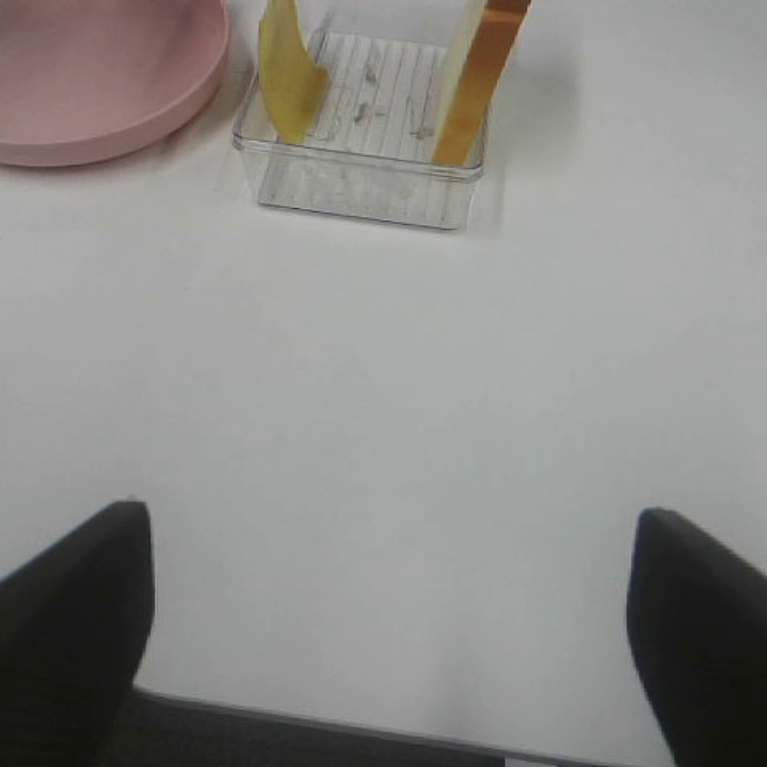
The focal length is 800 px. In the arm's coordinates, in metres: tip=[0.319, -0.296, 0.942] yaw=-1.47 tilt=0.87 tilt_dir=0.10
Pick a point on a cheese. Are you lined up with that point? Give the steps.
Cheese: at (481, 47)
Spot straight below the gripper: (385, 706)
Offset right in the image ≈ 0.047 m
Offset up in the image ≈ 0.298 m
Image right, in the arm's axes = (cos(yaw), sin(yaw)) = (cos(-1.47), sin(-1.47)) = (0.101, -0.995)
Image up, in the arm's axes = (-sin(yaw), cos(yaw)) = (0.995, 0.101)
Move = offset right · image right + offset up · image up = 0.047 · (0.101, -0.995) + 0.298 · (0.995, 0.101) = (0.301, -0.017) m
New position = tip + move = (0.319, -0.296) + (0.301, -0.017) = (0.620, -0.313) m
Length of the move = √(0.301² + (-0.017)²) = 0.301 m
Lined up (within 0.02 m)? 0.301 ≥ 0.02, so no
